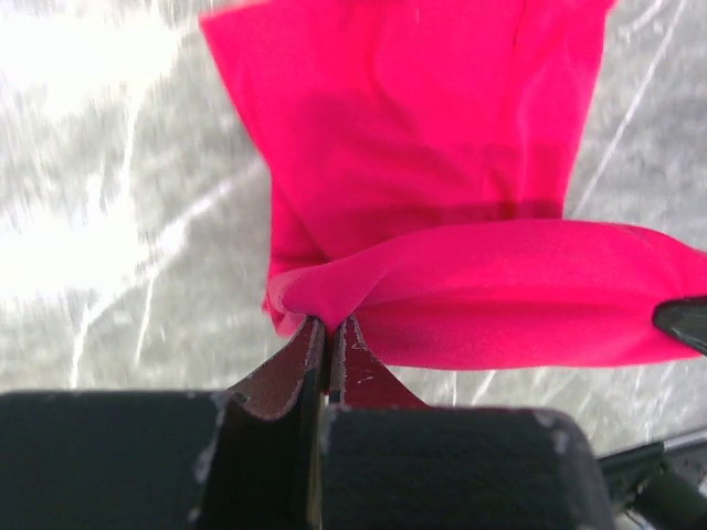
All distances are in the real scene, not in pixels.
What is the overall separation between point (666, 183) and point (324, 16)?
29.6 centimetres

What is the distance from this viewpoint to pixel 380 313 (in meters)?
0.16

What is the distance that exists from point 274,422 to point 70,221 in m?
0.22

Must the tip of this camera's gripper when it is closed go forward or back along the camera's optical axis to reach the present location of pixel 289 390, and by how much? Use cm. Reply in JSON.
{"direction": "back", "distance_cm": 6.9}

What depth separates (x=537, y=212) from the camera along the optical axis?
286 mm

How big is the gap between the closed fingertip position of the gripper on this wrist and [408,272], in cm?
3.2

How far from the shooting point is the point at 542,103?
0.26m

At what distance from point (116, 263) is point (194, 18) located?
0.13 meters

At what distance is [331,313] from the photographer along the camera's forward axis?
13.5 cm

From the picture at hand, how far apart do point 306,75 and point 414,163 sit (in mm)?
78

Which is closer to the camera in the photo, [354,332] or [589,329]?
[354,332]

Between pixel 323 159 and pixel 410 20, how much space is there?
0.281 feet

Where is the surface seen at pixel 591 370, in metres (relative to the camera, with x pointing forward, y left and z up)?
(0.387, -0.216, -0.093)

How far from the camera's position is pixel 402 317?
161 mm

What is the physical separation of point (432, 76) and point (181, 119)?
136 millimetres

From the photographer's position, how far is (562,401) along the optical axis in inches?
15.36

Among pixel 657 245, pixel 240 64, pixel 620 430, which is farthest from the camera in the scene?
pixel 620 430

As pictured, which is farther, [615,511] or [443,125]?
[615,511]

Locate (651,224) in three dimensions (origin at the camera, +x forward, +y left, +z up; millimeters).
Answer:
(348, -243, 35)

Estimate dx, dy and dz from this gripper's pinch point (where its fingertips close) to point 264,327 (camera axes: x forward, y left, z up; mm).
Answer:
(119, 48, -19)

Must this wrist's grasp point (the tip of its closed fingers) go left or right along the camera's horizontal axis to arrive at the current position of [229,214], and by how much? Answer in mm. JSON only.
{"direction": "left", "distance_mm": 62}

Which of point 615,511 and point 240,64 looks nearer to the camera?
point 240,64

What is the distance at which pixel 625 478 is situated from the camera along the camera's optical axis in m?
0.46

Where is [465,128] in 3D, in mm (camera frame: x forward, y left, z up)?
(255, -67, 82)

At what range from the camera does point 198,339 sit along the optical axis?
25.7cm

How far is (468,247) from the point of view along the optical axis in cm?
16.8

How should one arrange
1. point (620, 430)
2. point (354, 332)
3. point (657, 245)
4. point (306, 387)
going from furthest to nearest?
1. point (620, 430)
2. point (657, 245)
3. point (354, 332)
4. point (306, 387)
